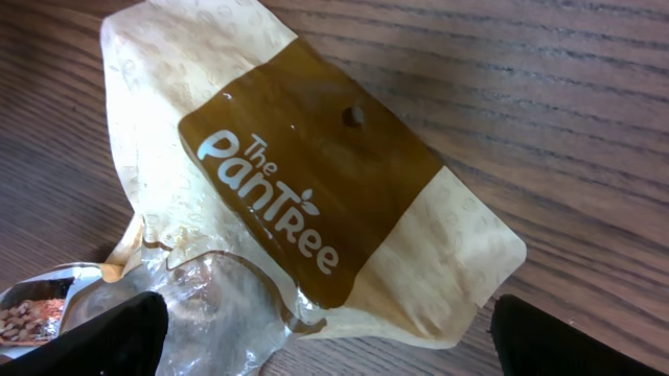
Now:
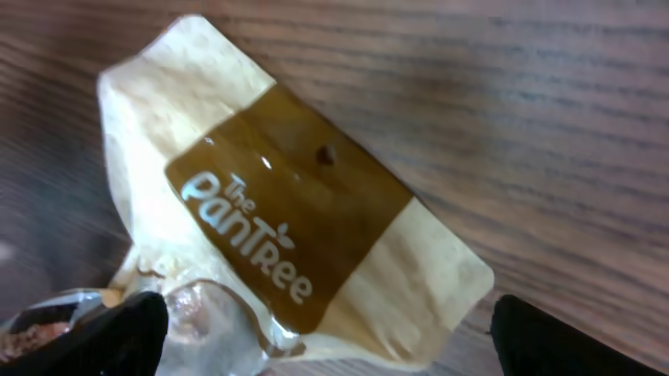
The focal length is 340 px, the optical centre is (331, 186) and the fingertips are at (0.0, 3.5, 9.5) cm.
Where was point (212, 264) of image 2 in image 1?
[227, 233]
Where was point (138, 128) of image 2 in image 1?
[147, 79]
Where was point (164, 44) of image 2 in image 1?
out of view
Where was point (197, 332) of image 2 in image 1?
[207, 307]
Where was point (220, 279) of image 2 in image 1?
[235, 250]
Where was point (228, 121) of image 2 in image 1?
[248, 76]
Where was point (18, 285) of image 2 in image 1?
[6, 259]
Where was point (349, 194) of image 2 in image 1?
[377, 160]
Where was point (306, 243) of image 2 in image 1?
[332, 211]
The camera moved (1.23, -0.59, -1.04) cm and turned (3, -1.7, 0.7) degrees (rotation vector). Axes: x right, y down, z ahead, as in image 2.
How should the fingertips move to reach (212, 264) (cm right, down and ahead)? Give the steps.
In image 1: (227, 233)
Lens distortion: small
With the camera's turn undone = (227, 233) rotated by (-3, 1.7, -0.7) degrees = (238, 252)
Disparity in x = 238 - 212 = 26 px
Pixels from centre = 238 - 331 = -93 px
Depth = (focal length * move right - pixels from centre * move ahead) / disparity = (340 * 1.23 - (-93) * (-1.04)) / 26 = (418.2 - 96.72) / 26 = 321.48 / 26 = 12.4 cm
Right of the camera = (x - centre x) * depth / focal length = (212 - 331) * 12.4 / 340 = -4.3 cm
Down from the camera = (y - centre y) * depth / focal length = (264 - 186) * 12.4 / 340 = 2.8 cm
From the fingertips = (right, down, depth) - fingertips = (-4.3, 2.8, 12.4) - (0.0, 3.5, 9.5) = (-4.3, -0.7, 2.9) cm
Between the fingers? no
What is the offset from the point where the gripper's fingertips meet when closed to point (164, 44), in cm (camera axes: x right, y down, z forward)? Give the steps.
In image 1: out of view, so can't triangulate
Depth: about 14.3 cm
Right of the camera = (x - centre x) * depth / focal length = (164 - 331) * 14.3 / 340 = -7.0 cm
Down from the camera = (y - centre y) * depth / focal length = (44 - 186) * 14.3 / 340 = -6.0 cm
From the fingertips = (right, down, depth) - fingertips = (-7.0, -6.0, 14.3) - (0.0, 3.5, 9.5) = (-7.0, -9.5, 4.8) cm
Between the fingers? no
